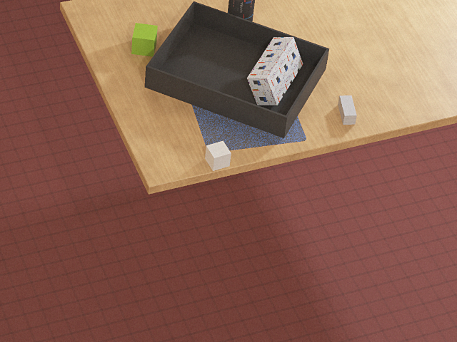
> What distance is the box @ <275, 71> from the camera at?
4.13 m, roughly.
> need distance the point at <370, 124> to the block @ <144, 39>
~0.64 m
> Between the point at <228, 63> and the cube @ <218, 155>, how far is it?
Around 0.40 m.
